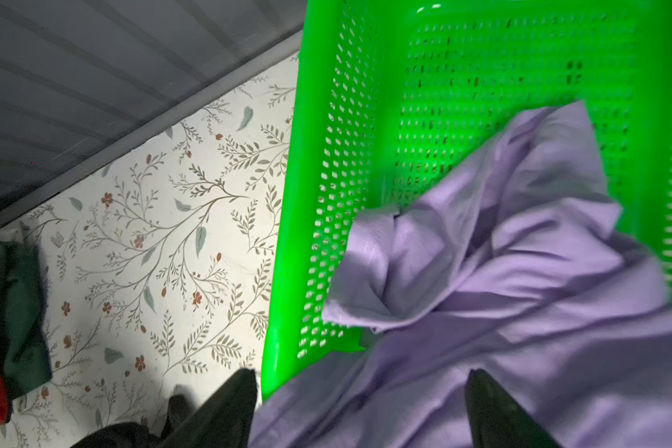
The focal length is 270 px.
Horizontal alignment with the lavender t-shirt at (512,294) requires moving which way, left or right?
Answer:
right
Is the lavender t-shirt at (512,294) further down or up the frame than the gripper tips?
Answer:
Up
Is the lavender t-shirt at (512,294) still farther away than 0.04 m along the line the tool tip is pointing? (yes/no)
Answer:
Yes
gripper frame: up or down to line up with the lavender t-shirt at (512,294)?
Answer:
down
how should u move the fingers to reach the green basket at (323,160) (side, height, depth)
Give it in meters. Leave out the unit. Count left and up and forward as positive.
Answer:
[+0.024, +0.043, +0.121]
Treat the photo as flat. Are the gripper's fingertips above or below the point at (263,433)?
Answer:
Above
